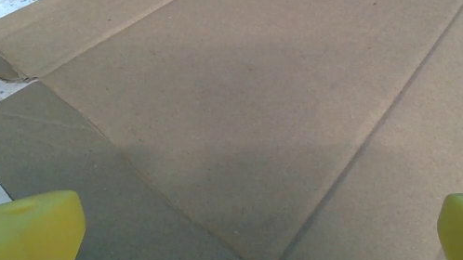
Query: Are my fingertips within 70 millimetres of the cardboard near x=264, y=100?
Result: No
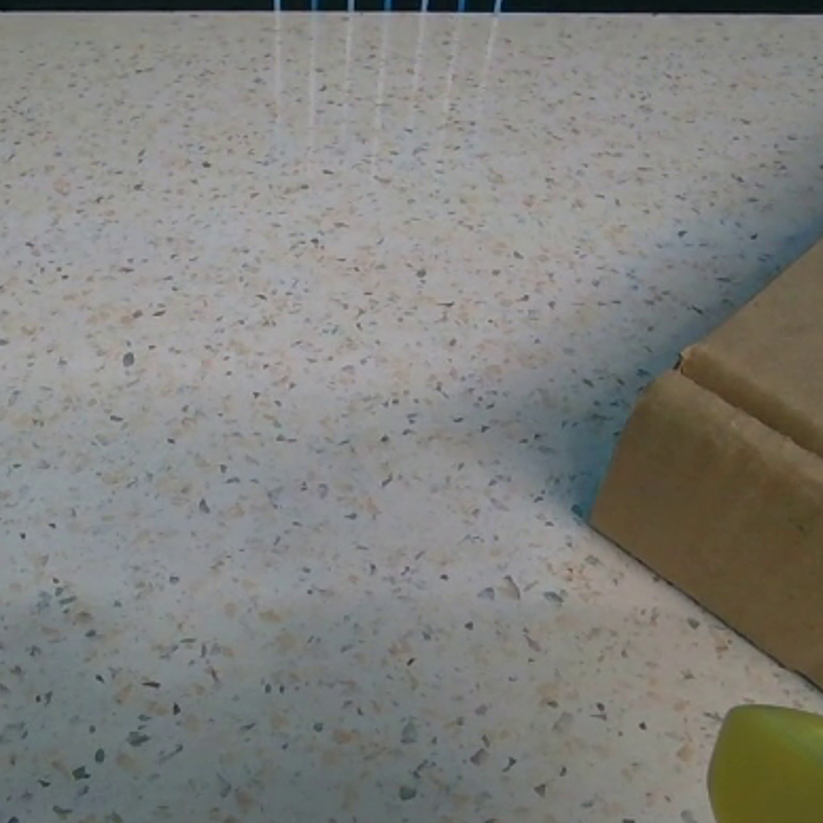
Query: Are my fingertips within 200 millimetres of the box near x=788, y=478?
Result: Yes
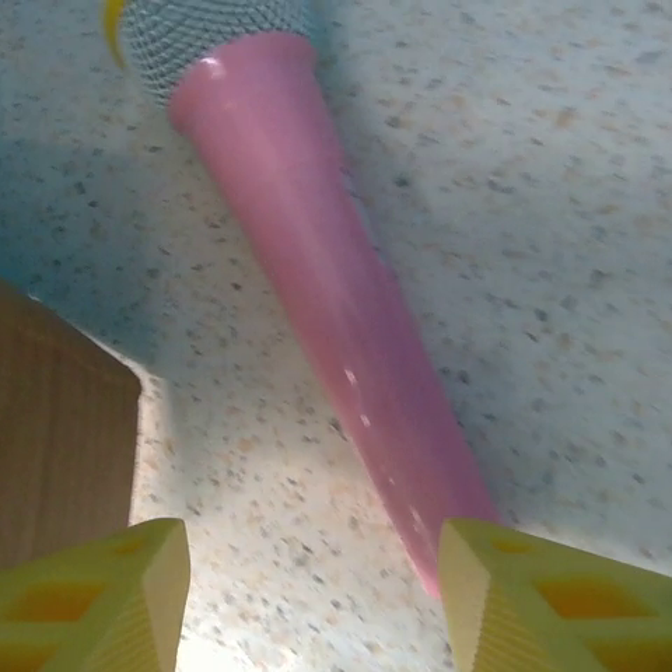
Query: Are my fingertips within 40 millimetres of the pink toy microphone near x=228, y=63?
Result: No
